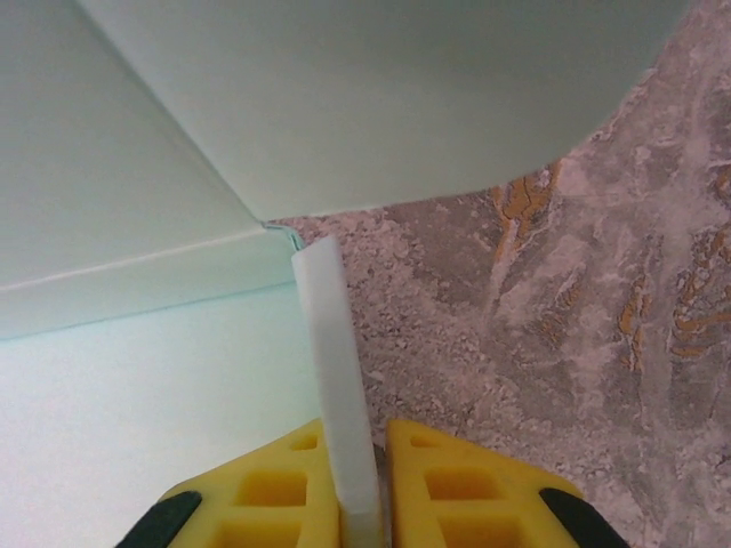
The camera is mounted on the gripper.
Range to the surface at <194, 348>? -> It's about 10.8 centimetres away.
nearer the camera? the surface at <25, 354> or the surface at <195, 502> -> I'd say the surface at <195, 502>.
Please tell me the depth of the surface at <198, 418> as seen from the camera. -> I'd estimate 10.6 centimetres.
